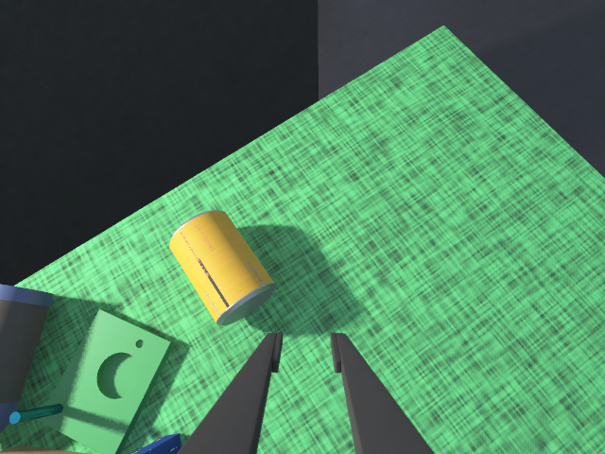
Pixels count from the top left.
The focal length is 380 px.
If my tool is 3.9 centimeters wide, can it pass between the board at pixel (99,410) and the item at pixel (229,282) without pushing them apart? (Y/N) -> Y
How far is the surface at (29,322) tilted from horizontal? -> 72 deg
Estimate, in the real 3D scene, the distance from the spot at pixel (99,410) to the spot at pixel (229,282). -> 20.1 centimeters
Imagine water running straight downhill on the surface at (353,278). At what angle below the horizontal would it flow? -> 0 deg
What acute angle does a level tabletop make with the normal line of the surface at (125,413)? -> 90 deg
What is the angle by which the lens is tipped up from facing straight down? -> 18 deg
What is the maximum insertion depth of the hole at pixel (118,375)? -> 1.1 centimeters
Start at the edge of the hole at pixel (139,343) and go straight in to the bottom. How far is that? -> 0.4 centimeters
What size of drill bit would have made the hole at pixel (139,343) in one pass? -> 0.9 centimeters
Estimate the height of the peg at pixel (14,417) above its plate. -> 6.2 centimeters
